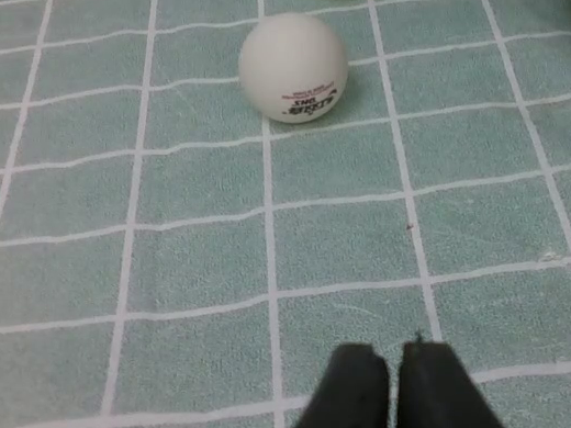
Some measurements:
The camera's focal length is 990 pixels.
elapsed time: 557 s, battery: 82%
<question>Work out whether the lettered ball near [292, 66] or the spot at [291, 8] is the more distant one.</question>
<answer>spot at [291, 8]</answer>
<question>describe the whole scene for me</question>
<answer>a white ball with some dark and reddish printing rests on a green cloth with a pale grid pattern. two dark, blurry gripper tips poke in from the bottom edge. there are dark and green bits just visible along the top edge, and the rest of the cloth is mostly empty.</answer>
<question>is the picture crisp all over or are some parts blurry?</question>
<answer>a bit soft, blurry gripper tips</answer>
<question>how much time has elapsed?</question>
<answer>557 s have elapsed.</answer>
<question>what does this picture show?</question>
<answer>a white printed ball on a green checked cloth, with dark gripper tips at the bottom of the view.</answer>
